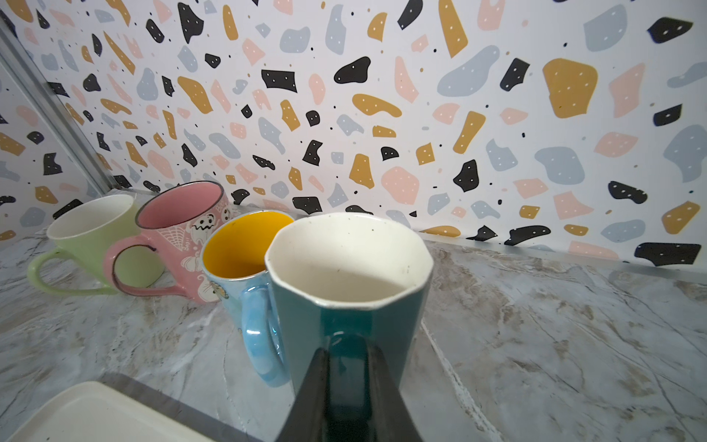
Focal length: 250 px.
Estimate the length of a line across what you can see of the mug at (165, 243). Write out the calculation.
Actual size ≈ 11.7 cm
Edges: (158, 295), (174, 187)
Apparent size = √((174 - 158)² + (295 - 187)²) = 109 px
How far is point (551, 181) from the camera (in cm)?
30.9
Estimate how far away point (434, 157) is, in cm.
34.0
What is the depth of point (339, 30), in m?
0.294
